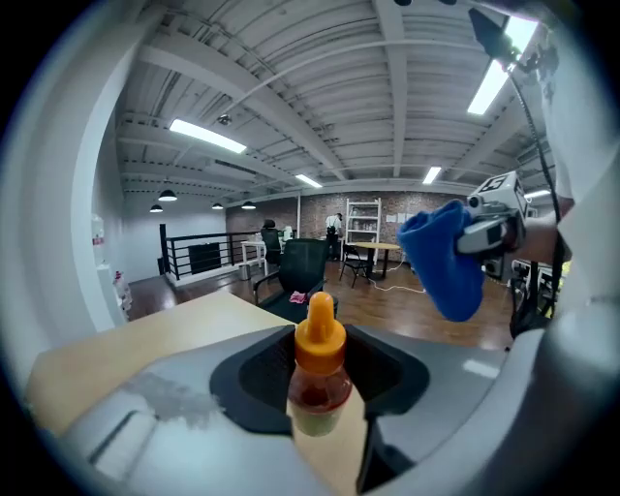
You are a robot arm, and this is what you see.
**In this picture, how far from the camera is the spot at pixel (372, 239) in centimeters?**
436

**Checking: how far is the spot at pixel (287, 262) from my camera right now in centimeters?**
146

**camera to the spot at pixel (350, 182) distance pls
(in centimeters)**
431

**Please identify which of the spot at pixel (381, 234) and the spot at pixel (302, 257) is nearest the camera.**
spot at pixel (302, 257)

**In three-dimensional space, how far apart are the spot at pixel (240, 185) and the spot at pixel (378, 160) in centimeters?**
461

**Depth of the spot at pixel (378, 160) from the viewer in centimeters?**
328

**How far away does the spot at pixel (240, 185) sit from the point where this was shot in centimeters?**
481

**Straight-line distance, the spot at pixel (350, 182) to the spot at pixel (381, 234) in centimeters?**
192

